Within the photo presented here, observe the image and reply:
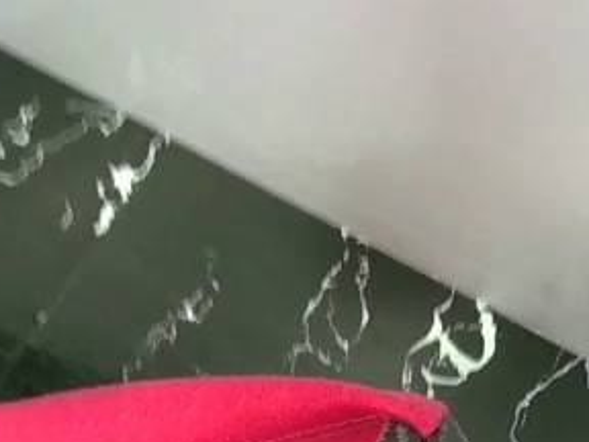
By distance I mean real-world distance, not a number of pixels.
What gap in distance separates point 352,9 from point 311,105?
5.0 centimetres

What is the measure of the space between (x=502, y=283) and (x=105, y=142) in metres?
0.151

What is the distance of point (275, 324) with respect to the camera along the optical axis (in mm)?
286

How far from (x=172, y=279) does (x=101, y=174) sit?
4.6 cm

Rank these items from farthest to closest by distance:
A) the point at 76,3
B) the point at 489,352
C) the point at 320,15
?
1. the point at 489,352
2. the point at 76,3
3. the point at 320,15

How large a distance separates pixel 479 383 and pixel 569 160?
0.361 feet

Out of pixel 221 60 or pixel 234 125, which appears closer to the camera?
pixel 221 60

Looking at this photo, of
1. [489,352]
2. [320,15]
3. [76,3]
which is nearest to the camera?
[320,15]

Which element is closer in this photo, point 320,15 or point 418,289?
point 320,15

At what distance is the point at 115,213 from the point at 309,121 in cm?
8.5

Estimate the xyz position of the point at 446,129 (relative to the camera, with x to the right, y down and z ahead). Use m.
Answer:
(0.042, -0.025, 0.220)

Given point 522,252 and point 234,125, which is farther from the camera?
point 234,125

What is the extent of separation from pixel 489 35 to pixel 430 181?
0.239 feet

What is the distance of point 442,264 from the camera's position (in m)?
0.289

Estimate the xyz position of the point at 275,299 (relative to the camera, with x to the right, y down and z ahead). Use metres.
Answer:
(-0.006, 0.028, 0.290)

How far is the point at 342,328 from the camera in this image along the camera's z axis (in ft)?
0.944

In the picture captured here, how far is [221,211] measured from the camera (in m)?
0.302

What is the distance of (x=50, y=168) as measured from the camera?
0.303 meters

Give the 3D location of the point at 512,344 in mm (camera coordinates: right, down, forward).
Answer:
(81, 46, 290)

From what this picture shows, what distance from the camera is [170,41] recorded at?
0.258 metres

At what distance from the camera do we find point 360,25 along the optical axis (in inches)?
8.01

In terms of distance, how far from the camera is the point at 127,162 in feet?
1.005

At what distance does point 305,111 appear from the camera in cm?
25.0
